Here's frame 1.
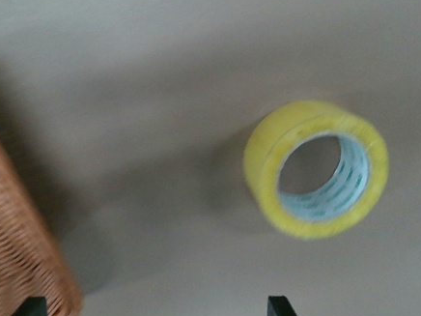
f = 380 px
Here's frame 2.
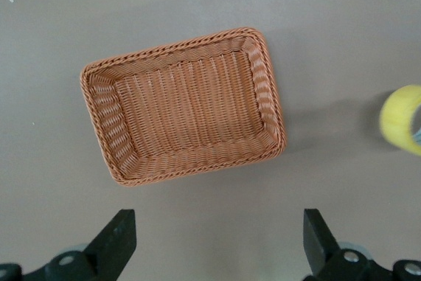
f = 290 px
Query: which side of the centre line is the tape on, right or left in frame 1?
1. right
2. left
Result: 1
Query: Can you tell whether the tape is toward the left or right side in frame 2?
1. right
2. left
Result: 1
